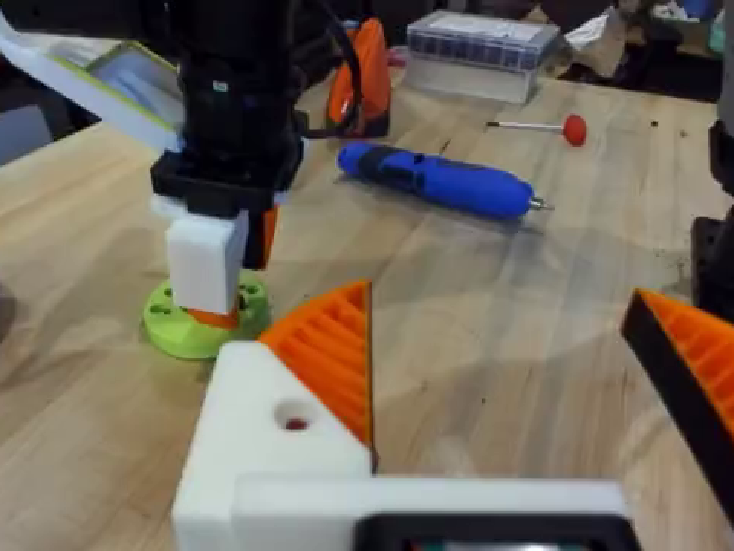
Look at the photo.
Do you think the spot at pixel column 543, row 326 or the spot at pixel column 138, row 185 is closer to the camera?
the spot at pixel column 543, row 326
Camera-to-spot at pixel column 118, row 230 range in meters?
approx. 0.515 m
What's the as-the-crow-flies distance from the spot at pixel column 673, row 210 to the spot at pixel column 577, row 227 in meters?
approx. 0.119 m
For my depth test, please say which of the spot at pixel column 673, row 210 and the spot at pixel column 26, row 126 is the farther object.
the spot at pixel column 26, row 126
